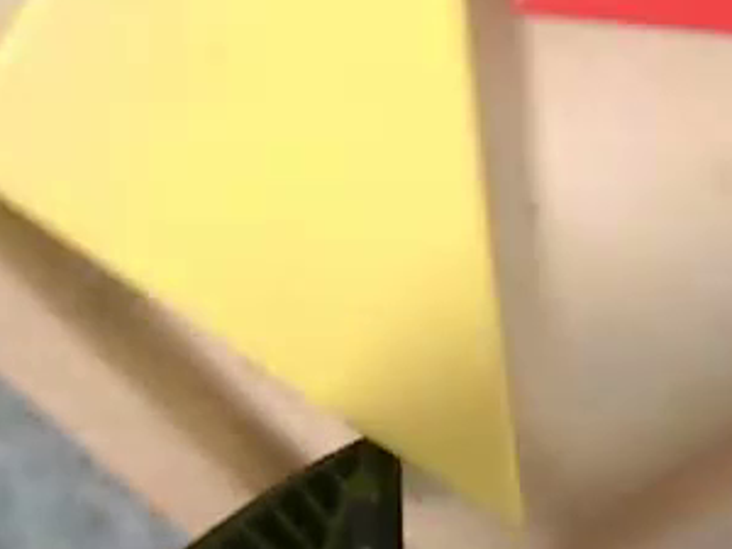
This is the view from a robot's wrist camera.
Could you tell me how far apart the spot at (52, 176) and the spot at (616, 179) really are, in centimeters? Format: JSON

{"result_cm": 5.6}

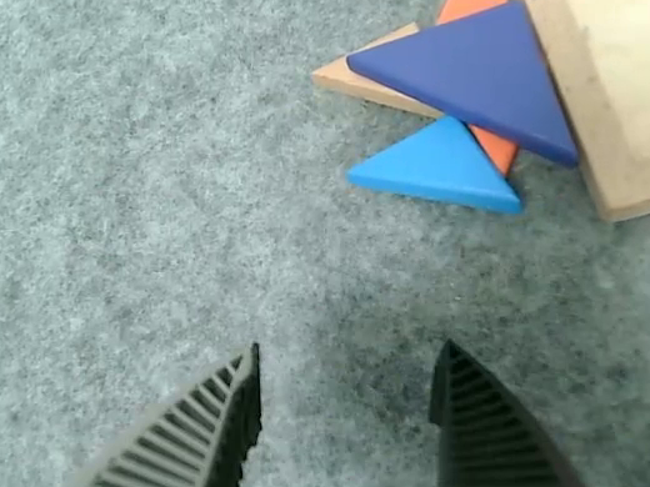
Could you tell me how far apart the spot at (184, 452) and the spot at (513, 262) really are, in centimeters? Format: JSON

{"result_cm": 8.9}

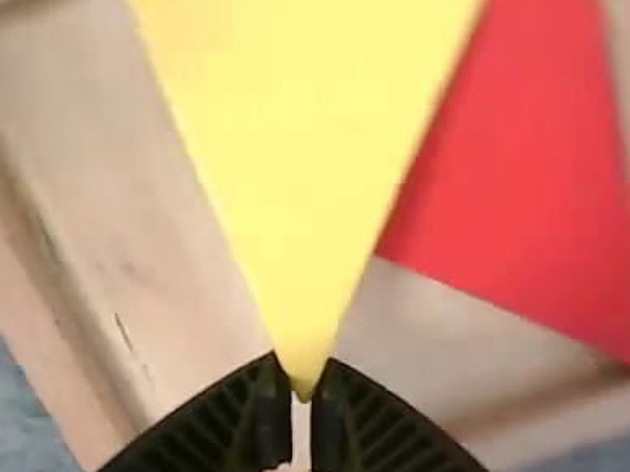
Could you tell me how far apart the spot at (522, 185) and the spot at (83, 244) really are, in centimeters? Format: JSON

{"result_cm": 8.2}

